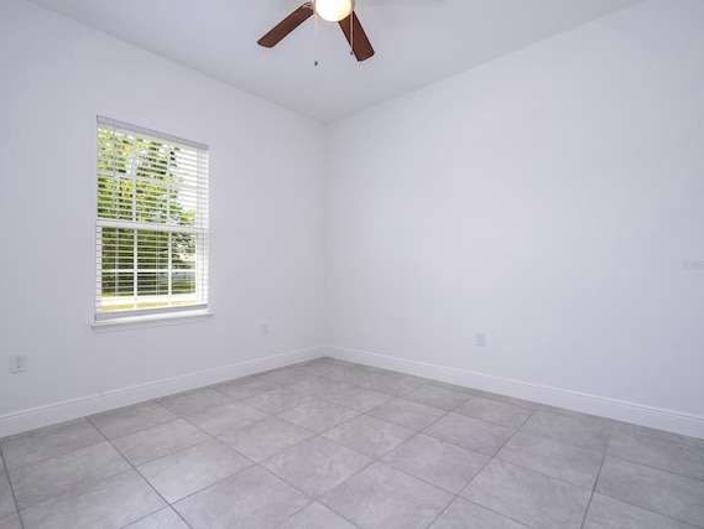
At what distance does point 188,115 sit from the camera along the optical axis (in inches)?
125

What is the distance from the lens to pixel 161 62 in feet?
9.83

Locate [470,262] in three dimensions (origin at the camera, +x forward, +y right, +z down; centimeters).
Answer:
(337, 108, -2)

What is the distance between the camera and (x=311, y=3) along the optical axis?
199cm

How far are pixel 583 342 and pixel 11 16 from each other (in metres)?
4.58

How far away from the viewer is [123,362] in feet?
9.03

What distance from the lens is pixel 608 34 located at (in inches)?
107

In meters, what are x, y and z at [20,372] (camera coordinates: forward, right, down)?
(2.28, -2.20, 0.71)

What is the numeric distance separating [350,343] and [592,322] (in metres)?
2.39

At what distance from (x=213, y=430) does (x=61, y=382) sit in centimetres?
115

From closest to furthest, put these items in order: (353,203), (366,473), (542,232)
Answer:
(366,473)
(542,232)
(353,203)

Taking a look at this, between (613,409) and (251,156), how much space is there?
12.4 ft

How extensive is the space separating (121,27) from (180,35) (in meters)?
0.41

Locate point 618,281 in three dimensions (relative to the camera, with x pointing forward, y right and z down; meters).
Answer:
(2.68, 1.90, 0.12)

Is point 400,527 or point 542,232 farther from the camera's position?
point 542,232

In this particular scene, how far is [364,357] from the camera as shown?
411 centimetres

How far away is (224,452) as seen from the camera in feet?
6.86

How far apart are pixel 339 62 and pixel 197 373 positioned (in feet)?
10.0

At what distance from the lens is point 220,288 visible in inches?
135

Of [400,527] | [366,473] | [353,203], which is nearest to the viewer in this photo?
[400,527]

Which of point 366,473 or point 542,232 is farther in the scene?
point 542,232

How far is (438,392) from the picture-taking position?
3234 mm

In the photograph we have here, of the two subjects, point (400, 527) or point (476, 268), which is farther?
point (476, 268)
